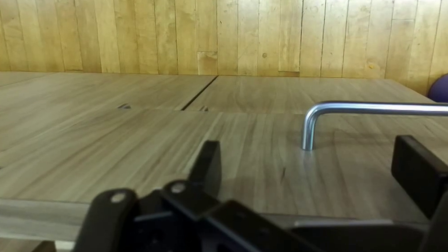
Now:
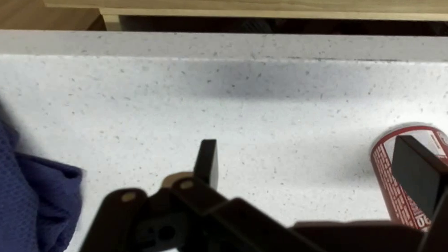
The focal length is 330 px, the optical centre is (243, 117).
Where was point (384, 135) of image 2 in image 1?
out of view
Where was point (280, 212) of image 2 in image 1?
out of view
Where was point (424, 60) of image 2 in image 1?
out of view
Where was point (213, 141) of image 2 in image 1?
moved
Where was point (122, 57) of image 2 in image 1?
out of view
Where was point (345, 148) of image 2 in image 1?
out of view
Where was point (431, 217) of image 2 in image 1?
on the gripper
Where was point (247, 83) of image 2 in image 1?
out of view
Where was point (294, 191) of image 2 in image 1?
out of view
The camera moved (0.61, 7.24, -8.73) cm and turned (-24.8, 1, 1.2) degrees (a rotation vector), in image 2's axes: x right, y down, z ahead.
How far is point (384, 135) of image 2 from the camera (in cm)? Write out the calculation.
In image 1: out of view, so can't triangulate
Estimated depth ≈ 24.6 cm
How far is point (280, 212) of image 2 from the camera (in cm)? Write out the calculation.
In image 1: out of view, so can't triangulate
Estimated depth ≈ 32.0 cm
